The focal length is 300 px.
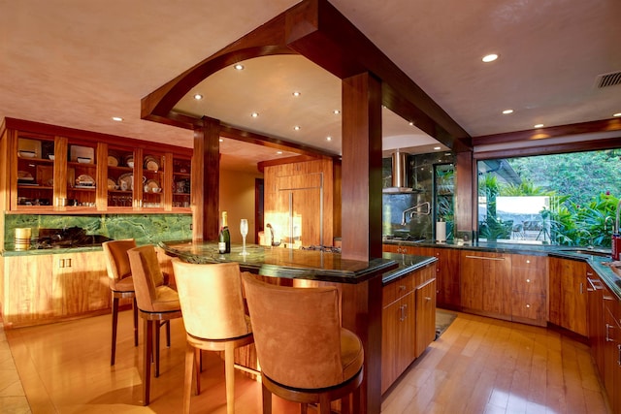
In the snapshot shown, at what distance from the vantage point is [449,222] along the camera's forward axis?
195 inches

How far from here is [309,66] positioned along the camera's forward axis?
2312 millimetres

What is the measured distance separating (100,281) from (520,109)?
18.2 ft

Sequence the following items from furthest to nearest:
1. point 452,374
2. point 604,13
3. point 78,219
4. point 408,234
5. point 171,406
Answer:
point 408,234, point 78,219, point 452,374, point 171,406, point 604,13

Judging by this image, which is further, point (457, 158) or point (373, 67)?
point (457, 158)

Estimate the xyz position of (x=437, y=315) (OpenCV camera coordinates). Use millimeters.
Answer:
(1682, 1444, 3945)

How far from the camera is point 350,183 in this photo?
80.7 inches

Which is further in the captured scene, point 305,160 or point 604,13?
point 305,160

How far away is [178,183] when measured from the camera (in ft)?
16.9

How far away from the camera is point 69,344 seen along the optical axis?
10.0 feet

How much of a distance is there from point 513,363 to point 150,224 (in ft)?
16.8

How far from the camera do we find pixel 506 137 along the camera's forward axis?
4172 millimetres

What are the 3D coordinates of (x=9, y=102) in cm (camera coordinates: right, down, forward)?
(-312, -108, 307)

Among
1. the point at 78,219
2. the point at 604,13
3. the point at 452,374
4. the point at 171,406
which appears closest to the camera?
the point at 604,13

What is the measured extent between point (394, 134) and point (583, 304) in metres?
3.00

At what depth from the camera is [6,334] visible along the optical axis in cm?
329

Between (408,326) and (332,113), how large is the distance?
2393 mm

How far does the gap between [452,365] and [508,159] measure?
3273 mm

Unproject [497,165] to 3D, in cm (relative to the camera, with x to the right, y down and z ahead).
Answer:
(287, -64, 457)

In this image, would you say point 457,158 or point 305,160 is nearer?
point 457,158

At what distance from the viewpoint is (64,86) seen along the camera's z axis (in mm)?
2691

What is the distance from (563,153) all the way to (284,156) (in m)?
4.60

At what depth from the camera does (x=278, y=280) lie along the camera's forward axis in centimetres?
221
